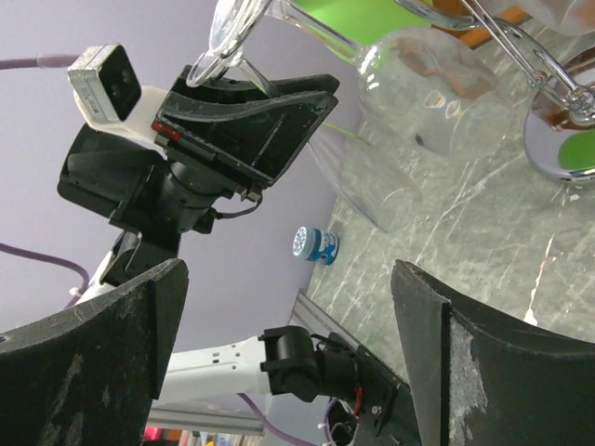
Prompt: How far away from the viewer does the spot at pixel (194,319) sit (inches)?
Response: 32.0

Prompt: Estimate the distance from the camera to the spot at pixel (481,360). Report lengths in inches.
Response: 2.9

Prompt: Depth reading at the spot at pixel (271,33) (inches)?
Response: 31.0

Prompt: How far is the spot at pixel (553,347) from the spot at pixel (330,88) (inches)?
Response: 10.0

